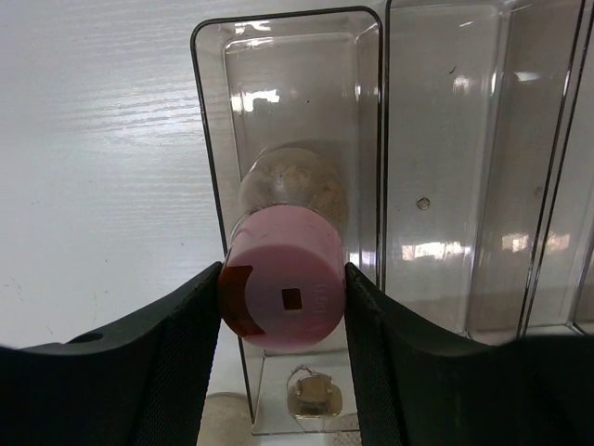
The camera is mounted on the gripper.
The pink-capped jar appears at a camera distance of 12.4 cm.
